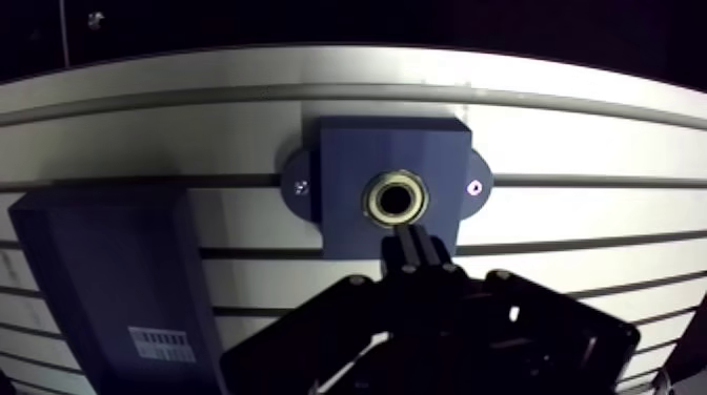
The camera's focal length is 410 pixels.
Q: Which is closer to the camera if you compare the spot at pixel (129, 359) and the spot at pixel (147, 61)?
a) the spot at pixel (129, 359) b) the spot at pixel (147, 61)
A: b
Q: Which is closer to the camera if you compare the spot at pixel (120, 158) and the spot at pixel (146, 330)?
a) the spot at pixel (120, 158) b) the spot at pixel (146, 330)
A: a
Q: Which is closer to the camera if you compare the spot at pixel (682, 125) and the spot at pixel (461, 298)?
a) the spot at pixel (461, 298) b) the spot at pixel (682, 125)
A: a
